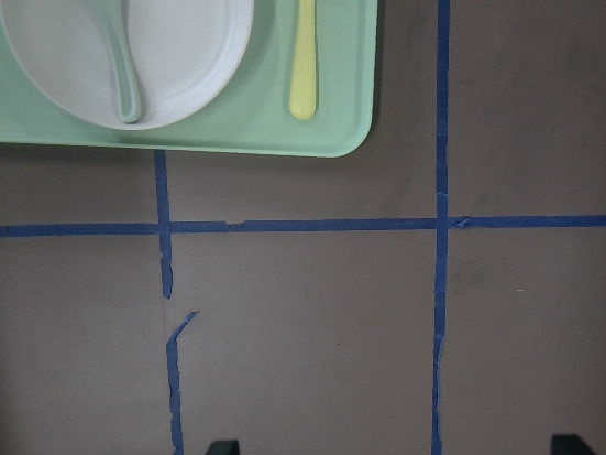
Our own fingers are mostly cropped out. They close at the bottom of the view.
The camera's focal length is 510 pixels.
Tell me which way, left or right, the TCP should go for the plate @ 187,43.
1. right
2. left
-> 2
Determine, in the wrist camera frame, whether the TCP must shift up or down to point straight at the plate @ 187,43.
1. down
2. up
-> 2
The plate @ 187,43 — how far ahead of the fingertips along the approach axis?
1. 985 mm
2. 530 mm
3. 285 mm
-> 3
